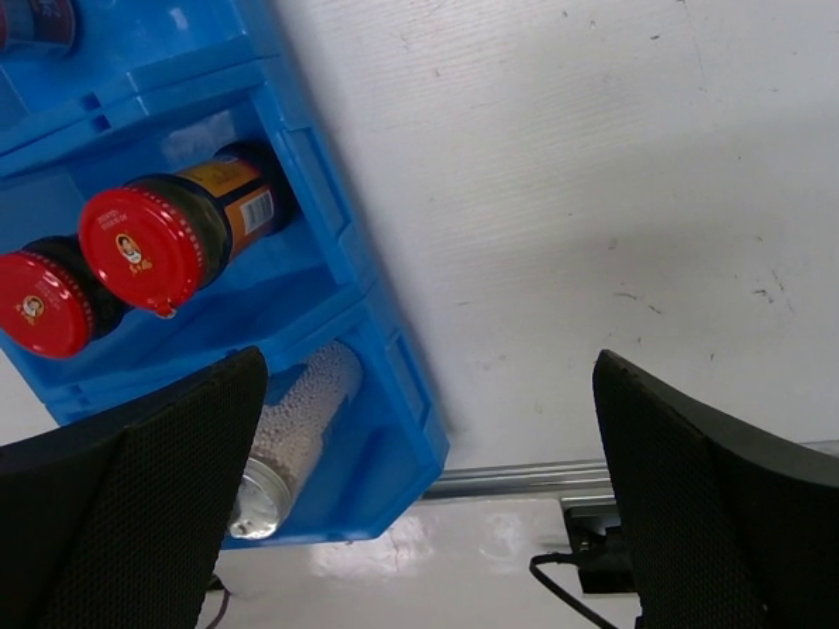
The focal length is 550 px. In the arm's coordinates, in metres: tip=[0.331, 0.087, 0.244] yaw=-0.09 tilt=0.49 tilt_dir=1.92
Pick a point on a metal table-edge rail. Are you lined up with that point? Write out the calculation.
Metal table-edge rail: pixel (581, 481)
Going straight down, the gripper lands at: (522, 170)
Error right in the image ≈ 0.066 m
Error up in the image ≈ -0.258 m
Image right, in the arm's axes = (cos(yaw), sin(yaw)) = (cos(-0.09), sin(-0.09)) = (0.996, -0.090)
Image up, in the arm's axes = (-sin(yaw), cos(yaw)) = (0.090, 0.996)
Move = error right * image right + error up * image up = 0.066 * (0.996, -0.090) + (-0.258) * (0.090, 0.996) = (0.043, -0.263) m
Target = tip + move = (0.331, 0.087) + (0.043, -0.263) = (0.374, -0.176) m
Distance to move = sqrt(0.043^2 + (-0.263)^2) = 0.266 m
Lined up (within 0.02 m)? 0.266 >= 0.02, so no
